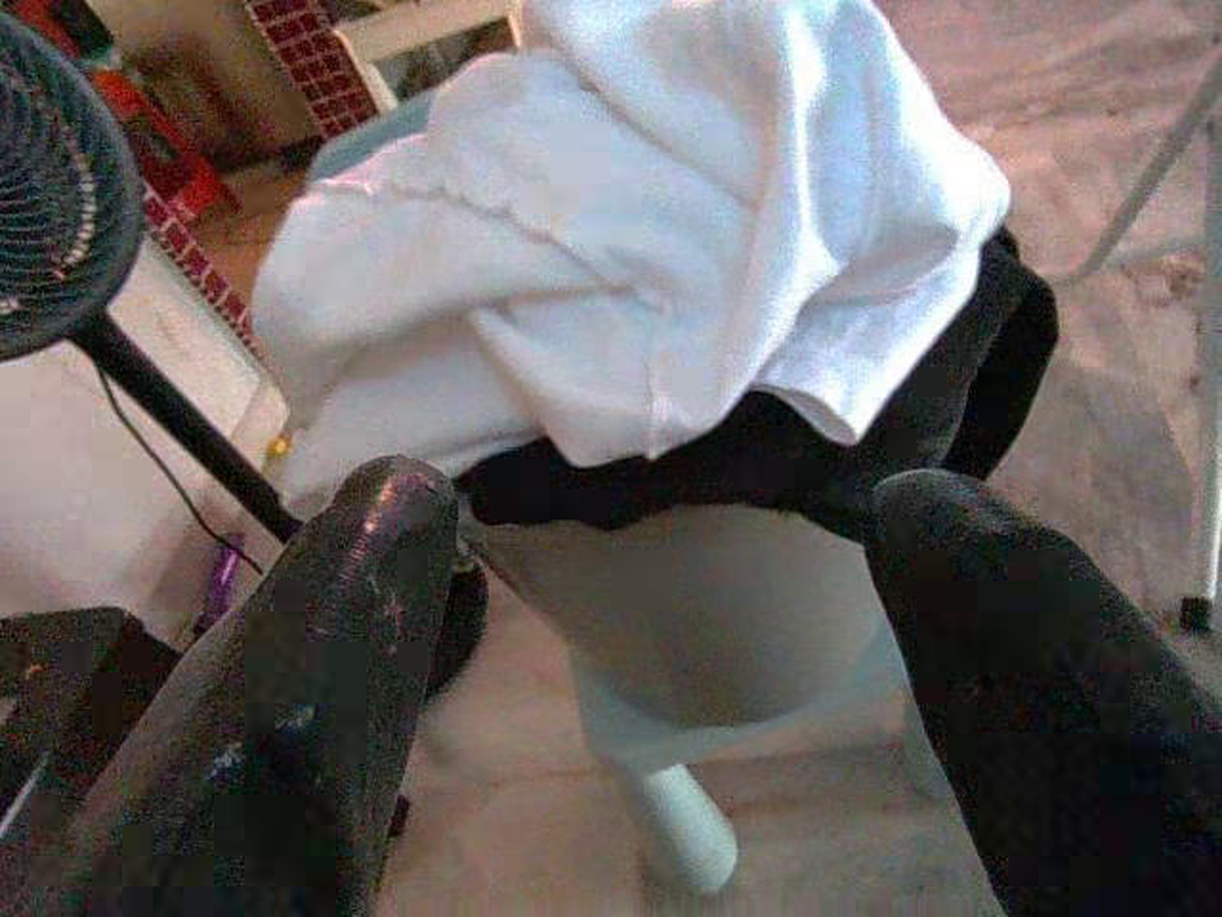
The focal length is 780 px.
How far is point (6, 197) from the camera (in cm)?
56.4
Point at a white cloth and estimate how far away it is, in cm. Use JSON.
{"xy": [663, 211], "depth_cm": 20.6}
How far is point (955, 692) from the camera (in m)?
0.080
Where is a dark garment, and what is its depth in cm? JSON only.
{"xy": [1075, 736], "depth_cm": 6.1}
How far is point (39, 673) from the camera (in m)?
0.566
